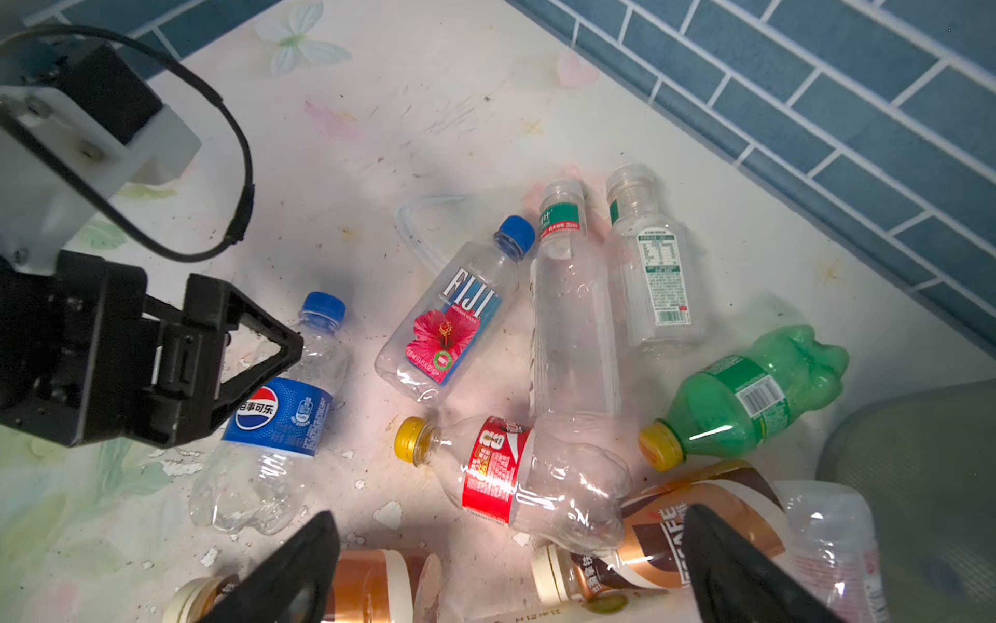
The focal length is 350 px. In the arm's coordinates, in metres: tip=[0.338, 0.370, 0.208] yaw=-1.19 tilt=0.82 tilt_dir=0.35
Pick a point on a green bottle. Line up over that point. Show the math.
Green bottle: at (738, 401)
Going straight down, the gripper lands at: (495, 492)
Offset right in the picture ≈ 0.168 m
Offset up in the picture ≈ 0.054 m
Picture right, in the arm's axes = (cos(yaw), sin(yaw)) = (cos(-1.19), sin(-1.19)) = (0.372, -0.928)
Picture up, in the arm's axes = (-sin(yaw), cos(yaw)) = (0.928, 0.372)
Move = offset right * picture right + offset up * picture up = 0.168 * (0.372, -0.928) + 0.054 * (0.928, 0.372) = (0.113, -0.136) m
Goal = tip + move = (0.338, 0.370) + (0.113, -0.136) = (0.451, 0.234) m
Distance to move = sqrt(0.113^2 + (-0.136)^2) = 0.177 m
Already lined up (within 0.02 m)? 0.177 >= 0.02, so no
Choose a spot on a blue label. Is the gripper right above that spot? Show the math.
Blue label: at (278, 420)
Going straight down, the gripper lands at: (495, 492)
Offset right in the picture ≈ -0.140 m
Offset up in the picture ≈ 0.040 m
Picture right, in the arm's axes = (cos(yaw), sin(yaw)) = (cos(-1.19), sin(-1.19)) = (0.372, -0.928)
Picture up, in the arm's axes = (-sin(yaw), cos(yaw)) = (0.928, 0.372)
Move = offset right * picture right + offset up * picture up = -0.140 * (0.372, -0.928) + 0.040 * (0.928, 0.372) = (-0.015, 0.145) m
Goal = tip + move = (0.338, 0.370) + (-0.015, 0.145) = (0.323, 0.515) m
Distance to move = sqrt((-0.015)^2 + 0.145^2) = 0.146 m
Lined up (within 0.02 m)? 0.146 >= 0.02, so no
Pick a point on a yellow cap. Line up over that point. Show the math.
Yellow cap: at (662, 450)
Going straight down, the gripper lands at: (495, 492)
Offset right in the picture ≈ 0.118 m
Offset up in the picture ≈ 0.024 m
Picture right, in the arm's axes = (cos(yaw), sin(yaw)) = (cos(-1.19), sin(-1.19)) = (0.372, -0.928)
Picture up, in the arm's axes = (-sin(yaw), cos(yaw)) = (0.928, 0.372)
Move = offset right * picture right + offset up * picture up = 0.118 * (0.372, -0.928) + 0.024 * (0.928, 0.372) = (0.066, -0.101) m
Goal = tip + move = (0.338, 0.370) + (0.066, -0.101) = (0.404, 0.269) m
Distance to move = sqrt(0.066^2 + (-0.101)^2) = 0.121 m
Already lined up (within 0.02 m)? 0.121 >= 0.02, so no
